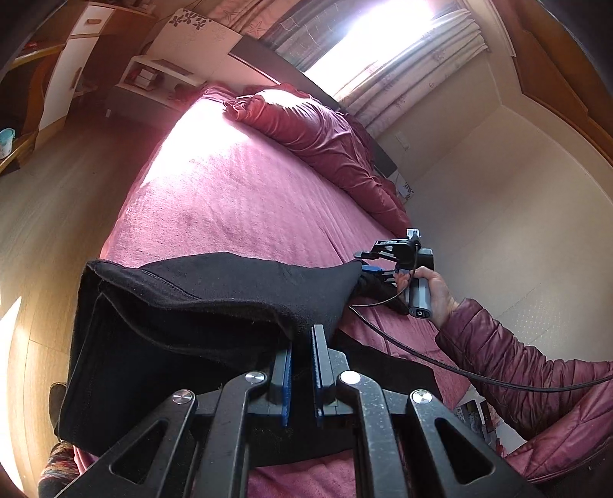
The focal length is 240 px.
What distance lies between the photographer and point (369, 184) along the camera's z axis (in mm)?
1280

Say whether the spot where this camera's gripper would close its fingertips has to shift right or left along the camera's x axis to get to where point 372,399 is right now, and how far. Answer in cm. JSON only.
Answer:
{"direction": "right", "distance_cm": 2.3}

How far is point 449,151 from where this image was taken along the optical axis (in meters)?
2.184

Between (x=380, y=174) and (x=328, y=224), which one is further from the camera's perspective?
(x=380, y=174)

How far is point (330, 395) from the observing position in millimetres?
73

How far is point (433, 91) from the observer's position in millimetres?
1552

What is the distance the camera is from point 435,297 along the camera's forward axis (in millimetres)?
344

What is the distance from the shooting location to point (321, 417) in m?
0.065

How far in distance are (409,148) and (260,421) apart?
2686 millimetres

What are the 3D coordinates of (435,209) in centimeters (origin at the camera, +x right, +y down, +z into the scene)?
(147.5, -63.0, 224.4)

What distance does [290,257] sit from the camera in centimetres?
46.3

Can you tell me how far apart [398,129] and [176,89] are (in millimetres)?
1982

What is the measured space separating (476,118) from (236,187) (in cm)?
302.5

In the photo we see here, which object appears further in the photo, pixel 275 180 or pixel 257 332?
pixel 275 180

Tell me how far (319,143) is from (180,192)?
0.881m

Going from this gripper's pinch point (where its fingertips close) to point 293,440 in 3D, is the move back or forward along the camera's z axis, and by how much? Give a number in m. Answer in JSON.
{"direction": "forward", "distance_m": 0.090}

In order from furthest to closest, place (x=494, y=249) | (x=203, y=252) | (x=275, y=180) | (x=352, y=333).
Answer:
(x=494, y=249)
(x=275, y=180)
(x=352, y=333)
(x=203, y=252)

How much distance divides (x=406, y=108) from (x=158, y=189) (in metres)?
2.147

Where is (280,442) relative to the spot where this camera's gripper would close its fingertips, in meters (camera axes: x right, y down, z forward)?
(-0.023, 0.162, 0.079)

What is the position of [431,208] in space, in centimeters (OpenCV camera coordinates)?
(144.9, -65.0, 228.5)

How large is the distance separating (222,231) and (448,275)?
89.12 inches

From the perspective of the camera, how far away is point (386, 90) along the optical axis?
1.464m

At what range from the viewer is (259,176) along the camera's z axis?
599mm

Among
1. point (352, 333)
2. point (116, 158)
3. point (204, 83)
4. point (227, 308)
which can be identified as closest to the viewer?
point (227, 308)

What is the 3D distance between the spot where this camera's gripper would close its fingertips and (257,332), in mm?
28

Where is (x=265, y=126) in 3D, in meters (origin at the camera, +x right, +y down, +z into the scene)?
(-0.156, -0.611, 0.884)

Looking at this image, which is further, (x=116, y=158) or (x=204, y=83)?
(x=204, y=83)
